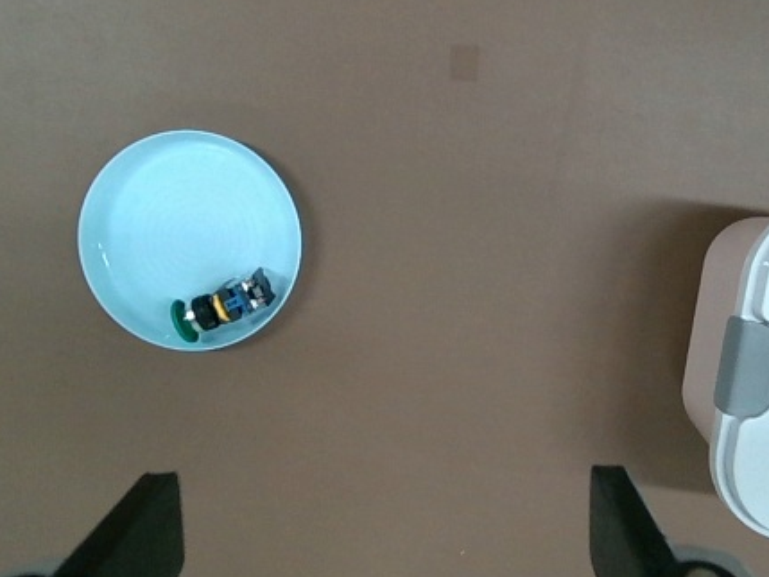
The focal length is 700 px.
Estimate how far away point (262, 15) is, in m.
0.576
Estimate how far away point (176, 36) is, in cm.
57.7
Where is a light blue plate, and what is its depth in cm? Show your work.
Location: (187, 212)
Opposite edges: (79, 241), (300, 241)
Apparent span = 300 - 79 = 221 px
True span ≈ 18.3 cm
Distance from the camera = focal length * true span / apparent span = 700 * 18.3 / 221 = 58.0 cm
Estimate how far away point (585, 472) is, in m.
0.615
